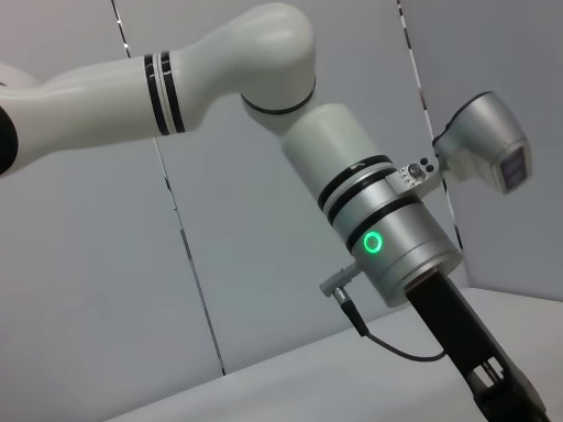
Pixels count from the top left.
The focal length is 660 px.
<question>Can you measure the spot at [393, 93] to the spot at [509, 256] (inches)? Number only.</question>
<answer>11.4</answer>
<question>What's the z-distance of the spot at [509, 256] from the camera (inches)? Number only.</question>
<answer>36.7</answer>
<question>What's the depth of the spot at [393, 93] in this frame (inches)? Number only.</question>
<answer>39.4</answer>
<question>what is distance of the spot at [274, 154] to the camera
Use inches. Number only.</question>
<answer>37.5</answer>
